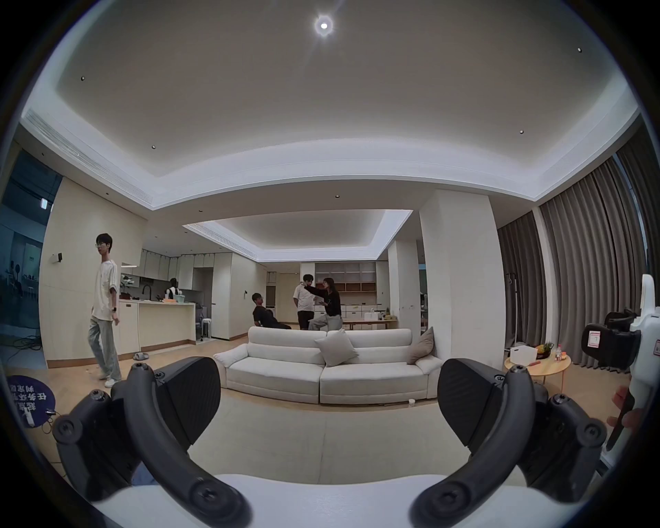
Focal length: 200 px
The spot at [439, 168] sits 1840 millimetres from the camera.
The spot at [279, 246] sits 5676 millimetres from the camera.
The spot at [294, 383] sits 1815 millimetres from the camera.
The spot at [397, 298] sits 3794 millimetres from the camera.
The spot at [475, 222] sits 1807 millimetres from the camera.
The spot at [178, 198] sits 2047 millimetres from the camera.
